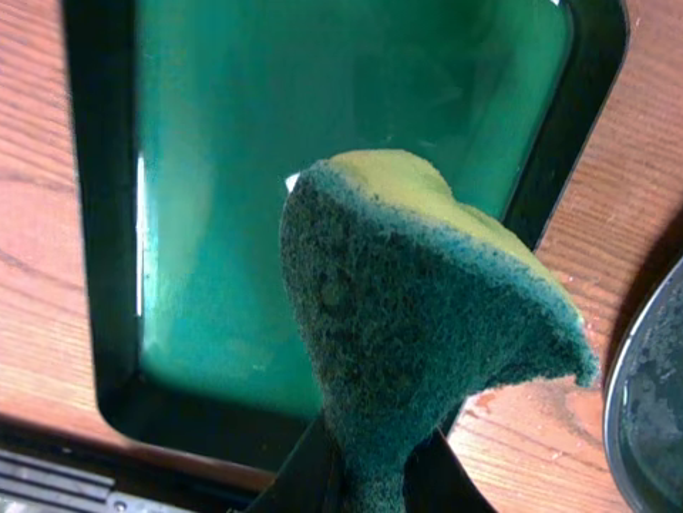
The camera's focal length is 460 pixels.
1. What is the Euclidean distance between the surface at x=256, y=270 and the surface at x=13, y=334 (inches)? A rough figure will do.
I'd say 7 inches.
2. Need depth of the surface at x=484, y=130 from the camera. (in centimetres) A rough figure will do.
I'd say 20 centimetres.
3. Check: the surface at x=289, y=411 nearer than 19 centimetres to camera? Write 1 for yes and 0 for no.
0
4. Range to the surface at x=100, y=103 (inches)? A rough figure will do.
Depth: 7 inches.
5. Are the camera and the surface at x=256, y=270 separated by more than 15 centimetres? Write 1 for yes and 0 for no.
1
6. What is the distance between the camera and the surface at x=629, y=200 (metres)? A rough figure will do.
The camera is 0.21 metres from the surface at x=629, y=200.
